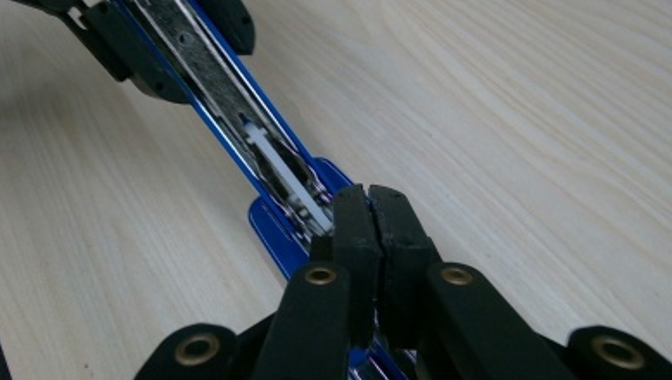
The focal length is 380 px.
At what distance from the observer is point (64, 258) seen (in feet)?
0.594

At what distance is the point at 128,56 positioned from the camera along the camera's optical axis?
121 mm

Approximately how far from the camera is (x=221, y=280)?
0.171m

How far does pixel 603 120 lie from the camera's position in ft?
0.618

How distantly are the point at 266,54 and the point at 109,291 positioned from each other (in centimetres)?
15.1

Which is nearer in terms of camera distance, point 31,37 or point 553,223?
point 553,223

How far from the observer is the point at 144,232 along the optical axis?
0.183 m

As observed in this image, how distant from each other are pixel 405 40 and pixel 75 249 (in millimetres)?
208

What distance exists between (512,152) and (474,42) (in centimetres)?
7.2

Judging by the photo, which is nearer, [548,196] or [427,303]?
[427,303]

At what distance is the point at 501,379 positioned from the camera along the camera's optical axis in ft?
0.159

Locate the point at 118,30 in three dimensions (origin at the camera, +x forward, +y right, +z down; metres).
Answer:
(0.117, -0.068, -0.050)

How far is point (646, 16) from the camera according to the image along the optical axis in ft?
0.692

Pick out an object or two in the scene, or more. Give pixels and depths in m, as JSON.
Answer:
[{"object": "stapler", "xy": [227, 97], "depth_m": 0.138}]

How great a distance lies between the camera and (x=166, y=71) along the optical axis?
0.130 metres

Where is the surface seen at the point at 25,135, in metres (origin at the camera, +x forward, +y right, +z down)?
(0.212, -0.178, -0.031)

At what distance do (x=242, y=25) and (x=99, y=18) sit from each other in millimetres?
49

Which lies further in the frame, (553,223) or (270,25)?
(270,25)
